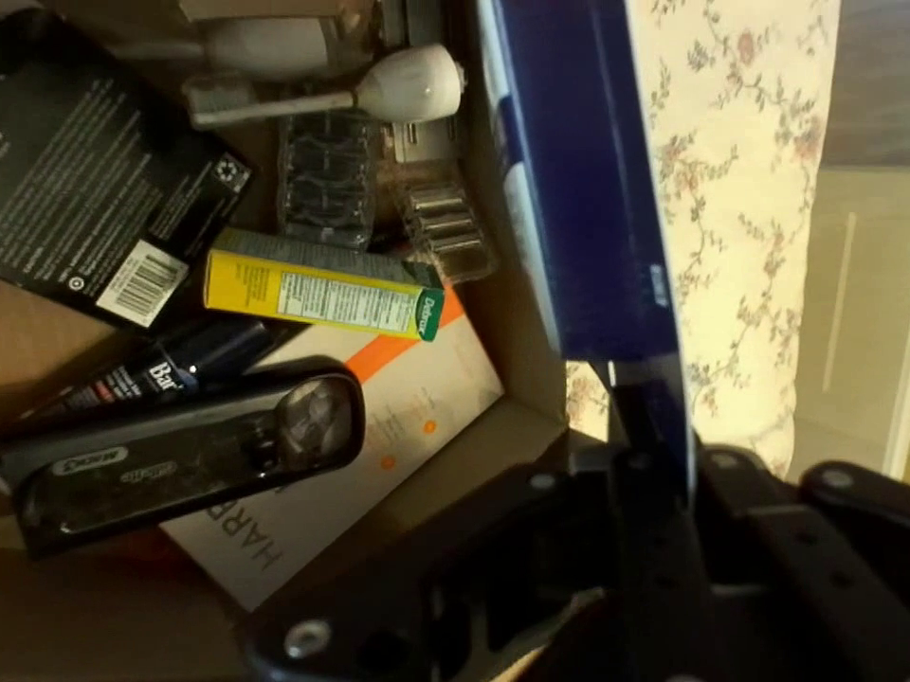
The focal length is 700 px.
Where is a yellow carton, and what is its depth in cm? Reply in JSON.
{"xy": [279, 278], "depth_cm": 30.9}
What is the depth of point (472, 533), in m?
0.105
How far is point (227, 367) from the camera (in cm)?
33.3
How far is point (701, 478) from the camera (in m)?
0.124
